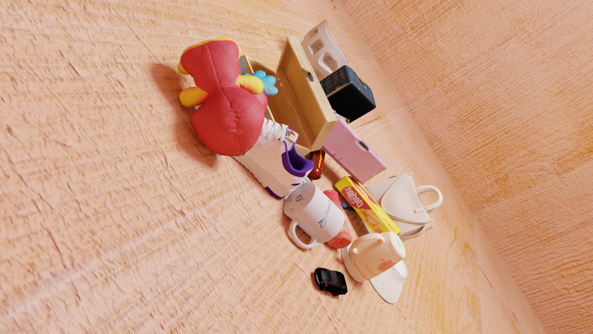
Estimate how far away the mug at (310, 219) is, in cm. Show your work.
Edge pixels: (287, 196), (331, 239)
Real size ≈ 12.4 cm
Size in the image = √((331 - 287)² + (239 - 196)²) = 62 px
Focal length ≈ 430 px
Distance from the camera = focal length × real size / size in the image = 430 × 12.4 / 62 = 86.0 cm
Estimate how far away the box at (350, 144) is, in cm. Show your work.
Edge pixels: (334, 114), (386, 168)
Real size ≈ 19.1 cm
Size in the image = √((386 - 334)² + (168 - 114)²) = 75 px
Distance from the camera = focal length × real size / size in the image = 430 × 19.1 / 75 = 109.5 cm
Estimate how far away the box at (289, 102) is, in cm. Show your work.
Edge pixels: (254, 59), (302, 155)
Real size ≈ 25.0 cm
Size in the image = √((302 - 254)² + (155 - 59)²) = 107 px
Distance from the camera = focal length × real size / size in the image = 430 × 25.0 / 107 = 100.5 cm
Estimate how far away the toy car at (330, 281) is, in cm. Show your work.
Edge pixels: (314, 278), (346, 286)
Real size ≈ 6.5 cm
Size in the image = √((346 - 314)² + (286 - 278)²) = 33 px
Distance from the camera = focal length × real size / size in the image = 430 × 6.5 / 33 = 84.7 cm
